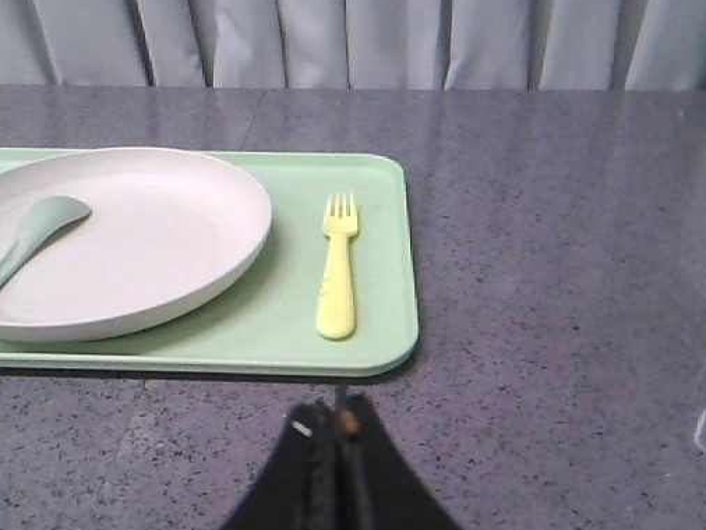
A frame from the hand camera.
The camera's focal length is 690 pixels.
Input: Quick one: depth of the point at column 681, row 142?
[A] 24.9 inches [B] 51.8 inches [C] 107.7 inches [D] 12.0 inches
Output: [A]
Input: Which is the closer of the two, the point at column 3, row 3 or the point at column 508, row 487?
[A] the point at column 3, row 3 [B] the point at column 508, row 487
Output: [B]
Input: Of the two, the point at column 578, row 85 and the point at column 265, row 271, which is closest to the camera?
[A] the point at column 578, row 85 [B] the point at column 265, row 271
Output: [B]
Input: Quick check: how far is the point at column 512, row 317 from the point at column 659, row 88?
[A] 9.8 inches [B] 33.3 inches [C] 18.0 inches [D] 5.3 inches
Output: [C]
